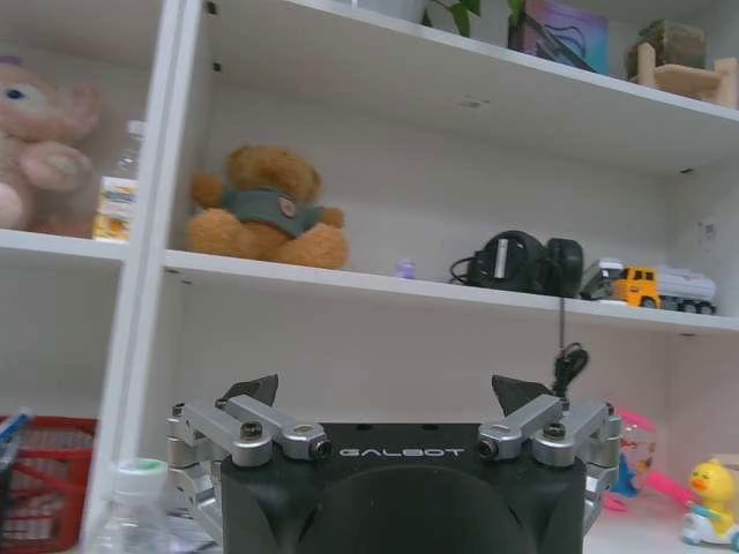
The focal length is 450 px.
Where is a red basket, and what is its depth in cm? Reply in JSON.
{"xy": [54, 455], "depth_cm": 49.1}
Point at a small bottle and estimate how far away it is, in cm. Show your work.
Pixel: (119, 187)
Endpoints: (101, 177), (137, 183)
Span in the image = √((137 - 101)² + (183 - 177)²) = 36 px
Real span ≈ 3.9 cm
Depth = focal length · real span / span in the image = 450 · 3.9 / 36 = 48.8 cm
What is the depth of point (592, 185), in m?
0.94
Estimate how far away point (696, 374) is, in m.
0.88
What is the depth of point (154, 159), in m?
0.49
